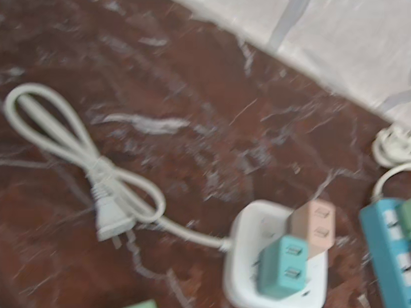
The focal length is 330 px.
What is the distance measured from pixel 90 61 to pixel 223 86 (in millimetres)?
153

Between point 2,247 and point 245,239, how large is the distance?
20.2 cm

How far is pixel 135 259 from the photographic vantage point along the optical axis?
30.1cm

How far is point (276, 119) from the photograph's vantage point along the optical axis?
17.12 inches

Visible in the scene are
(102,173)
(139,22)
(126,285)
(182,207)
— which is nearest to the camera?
(126,285)

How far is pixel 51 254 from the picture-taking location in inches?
11.18

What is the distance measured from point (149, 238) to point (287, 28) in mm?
353

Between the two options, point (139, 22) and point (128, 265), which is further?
point (139, 22)

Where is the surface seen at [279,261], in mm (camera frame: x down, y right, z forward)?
(81, 60, 255)

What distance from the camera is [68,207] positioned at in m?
0.308

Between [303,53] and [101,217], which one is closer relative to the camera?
[101,217]

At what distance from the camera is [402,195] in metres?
0.437

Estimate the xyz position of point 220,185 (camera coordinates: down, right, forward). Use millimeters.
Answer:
(34, 17, 363)

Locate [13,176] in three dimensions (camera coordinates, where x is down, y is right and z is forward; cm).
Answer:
(2.1, -16.4, 30.8)

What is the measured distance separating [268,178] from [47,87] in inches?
9.72

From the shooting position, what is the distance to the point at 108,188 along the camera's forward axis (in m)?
0.313

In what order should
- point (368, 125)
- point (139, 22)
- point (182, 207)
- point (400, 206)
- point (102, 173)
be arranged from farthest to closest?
1. point (368, 125)
2. point (139, 22)
3. point (400, 206)
4. point (182, 207)
5. point (102, 173)

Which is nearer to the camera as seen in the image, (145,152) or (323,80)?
(145,152)

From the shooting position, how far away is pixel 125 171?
316 millimetres

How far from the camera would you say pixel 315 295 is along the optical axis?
0.299 metres

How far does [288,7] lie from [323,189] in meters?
0.243

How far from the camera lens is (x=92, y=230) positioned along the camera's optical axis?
0.303 meters

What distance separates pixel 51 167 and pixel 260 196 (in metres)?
0.209
